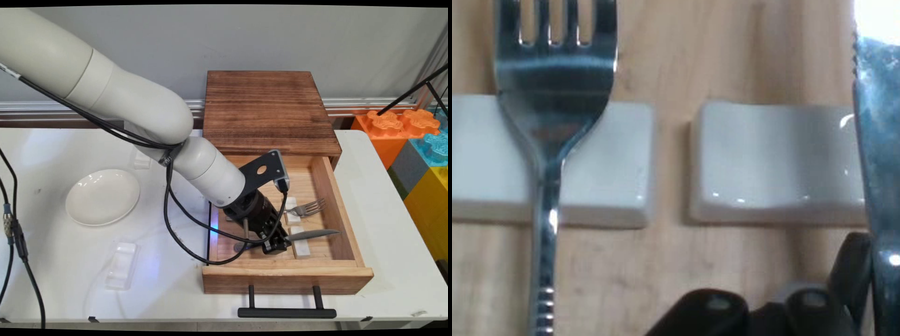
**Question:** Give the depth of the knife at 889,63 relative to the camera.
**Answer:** 178 mm

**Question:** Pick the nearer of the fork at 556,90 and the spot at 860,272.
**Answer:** the spot at 860,272

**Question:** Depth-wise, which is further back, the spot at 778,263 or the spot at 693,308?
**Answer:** the spot at 778,263

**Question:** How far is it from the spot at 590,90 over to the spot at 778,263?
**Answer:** 72 mm

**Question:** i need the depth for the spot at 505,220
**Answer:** 226 mm

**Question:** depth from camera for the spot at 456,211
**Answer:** 223 mm

